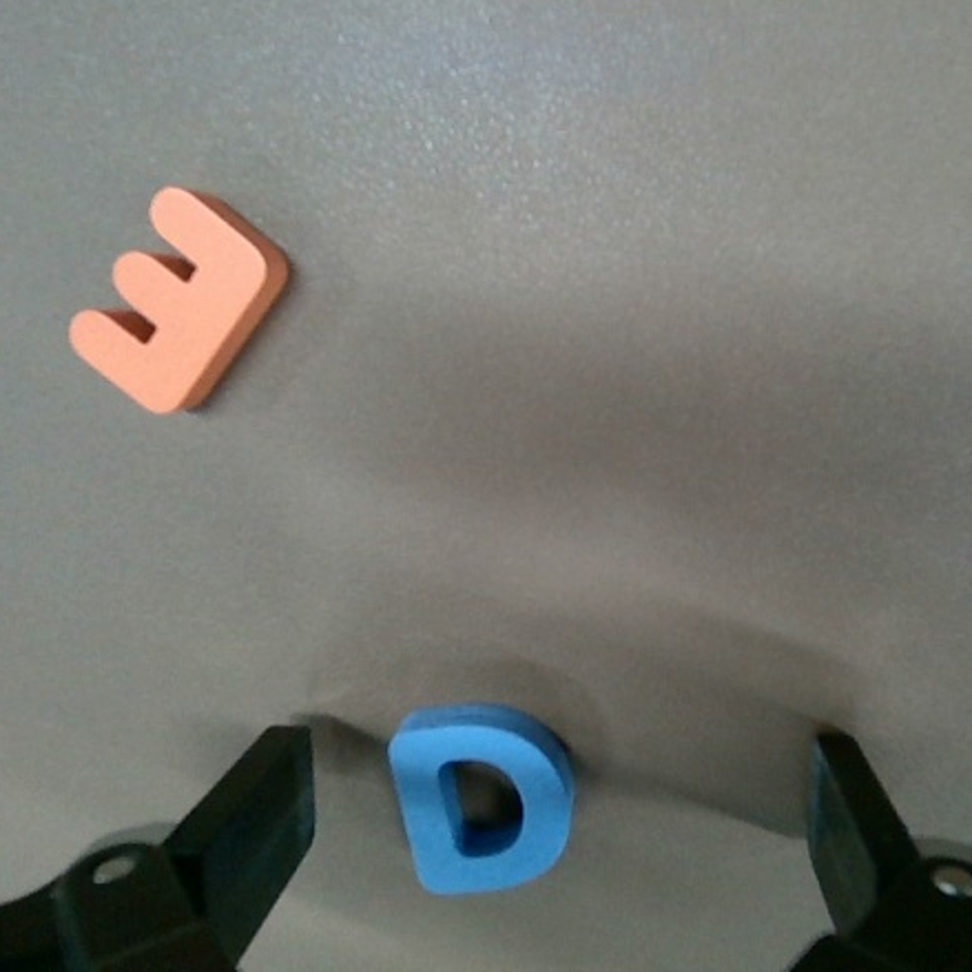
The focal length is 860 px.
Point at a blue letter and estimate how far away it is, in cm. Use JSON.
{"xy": [461, 860], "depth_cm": 14.4}
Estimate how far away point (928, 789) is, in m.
0.144
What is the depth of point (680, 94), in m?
0.124
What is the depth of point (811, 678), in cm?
14.1
